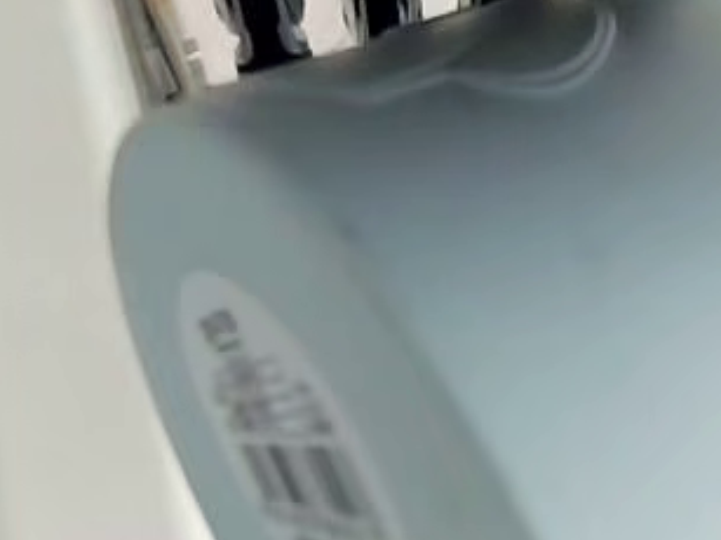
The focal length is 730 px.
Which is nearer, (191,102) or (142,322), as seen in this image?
(191,102)

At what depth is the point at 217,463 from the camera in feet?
0.323

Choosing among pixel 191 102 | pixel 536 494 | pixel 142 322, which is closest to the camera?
pixel 536 494

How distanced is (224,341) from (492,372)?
0.037m

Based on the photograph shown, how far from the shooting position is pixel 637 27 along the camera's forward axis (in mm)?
73

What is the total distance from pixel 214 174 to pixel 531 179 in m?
0.029

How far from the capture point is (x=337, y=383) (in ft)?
0.215

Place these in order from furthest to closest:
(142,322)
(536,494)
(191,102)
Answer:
(142,322) → (191,102) → (536,494)

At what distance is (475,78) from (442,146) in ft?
0.033

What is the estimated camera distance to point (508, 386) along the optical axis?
54 mm

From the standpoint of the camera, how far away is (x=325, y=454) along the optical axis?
7.2cm

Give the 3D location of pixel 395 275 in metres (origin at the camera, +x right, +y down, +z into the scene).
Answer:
(0.003, 0.000, 0.056)

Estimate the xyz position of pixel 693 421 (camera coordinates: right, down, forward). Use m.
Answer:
(0.026, 0.012, 0.055)

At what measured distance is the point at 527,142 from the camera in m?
0.061

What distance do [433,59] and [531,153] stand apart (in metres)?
0.016

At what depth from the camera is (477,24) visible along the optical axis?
76 mm

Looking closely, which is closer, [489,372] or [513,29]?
[489,372]

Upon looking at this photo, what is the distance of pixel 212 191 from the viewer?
0.071 m

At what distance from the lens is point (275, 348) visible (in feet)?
0.239

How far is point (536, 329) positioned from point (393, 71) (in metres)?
0.029

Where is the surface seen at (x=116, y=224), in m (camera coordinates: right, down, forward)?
(-0.028, -0.006, 0.094)

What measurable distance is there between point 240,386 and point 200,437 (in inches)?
0.76

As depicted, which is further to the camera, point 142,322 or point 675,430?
point 142,322
